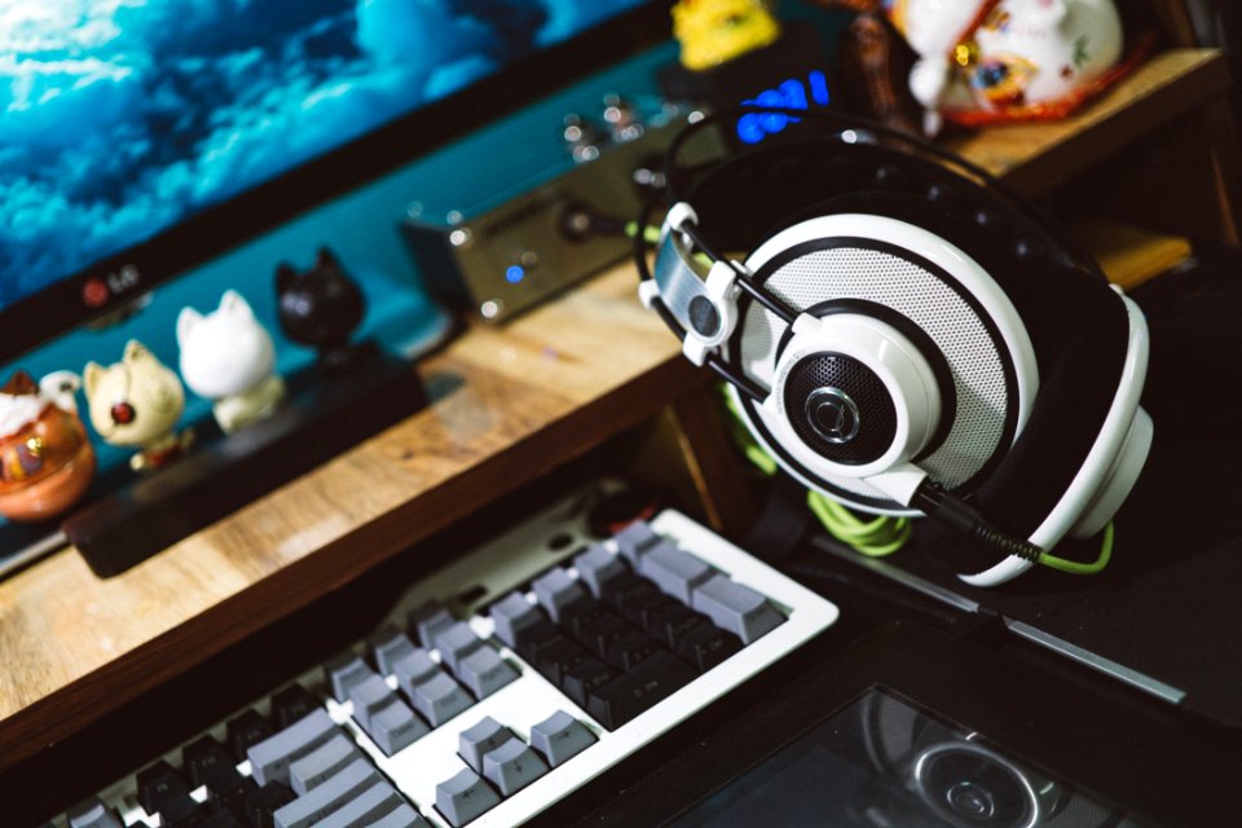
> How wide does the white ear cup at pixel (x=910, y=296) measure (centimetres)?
About 10 centimetres.
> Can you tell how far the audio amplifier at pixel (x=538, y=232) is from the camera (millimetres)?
About 838 millimetres.
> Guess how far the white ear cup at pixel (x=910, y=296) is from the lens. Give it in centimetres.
About 62 centimetres.
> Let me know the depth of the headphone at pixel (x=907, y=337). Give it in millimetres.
About 618 millimetres.
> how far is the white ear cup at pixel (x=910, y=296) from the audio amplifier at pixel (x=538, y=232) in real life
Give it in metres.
About 0.26 metres.
